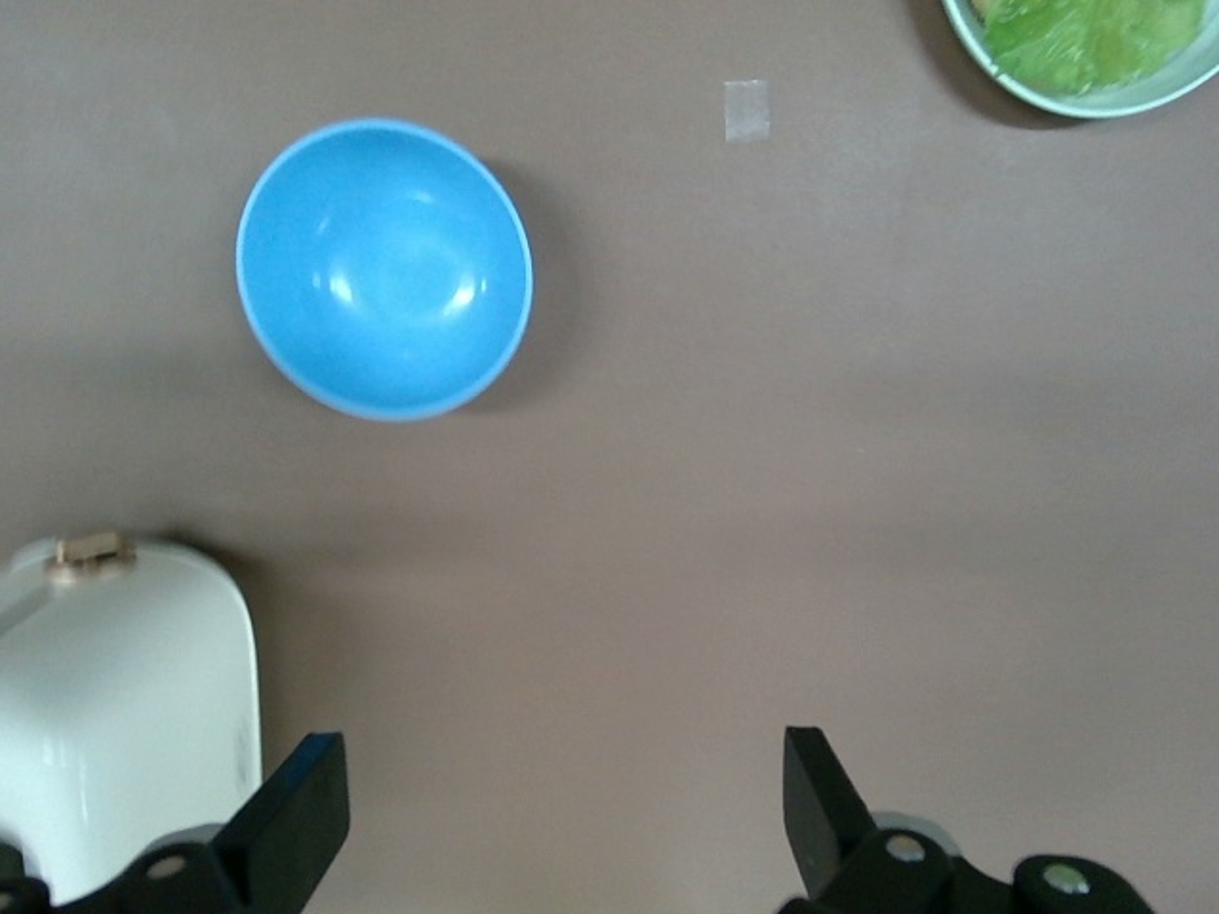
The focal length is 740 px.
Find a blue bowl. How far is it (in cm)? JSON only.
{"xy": [387, 267], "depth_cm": 38.5}
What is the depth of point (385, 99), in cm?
37.3
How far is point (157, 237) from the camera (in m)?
0.379
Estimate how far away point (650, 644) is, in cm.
46.2
